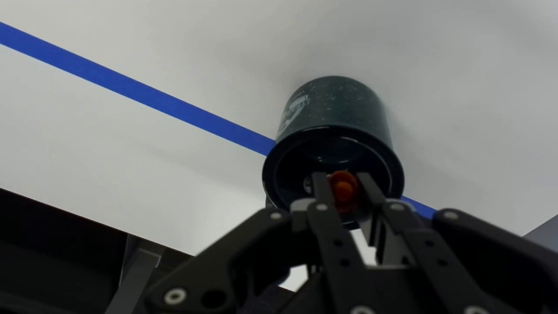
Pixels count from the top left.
The green mug seen at (344, 104) is at a depth of 22.5 centimetres.
The additional distance from the camera to the surface at (185, 121), beyond the surface at (234, 63), is 4.6 centimetres.
As for the surface at (226, 34) and the surface at (361, 276), the farther away is the surface at (226, 34).
Straight-line distance, the surface at (434, 238) to the green mug seen at (344, 104): 14.0 centimetres.
Between the surface at (200, 18) and the surface at (318, 271), the object deeper in the scene is the surface at (200, 18).
distance from the surface at (226, 34) to the surface at (361, 276) is roughly 23.7 centimetres
The estimated depth of the surface at (434, 238) from the camera is 10.0 centimetres.
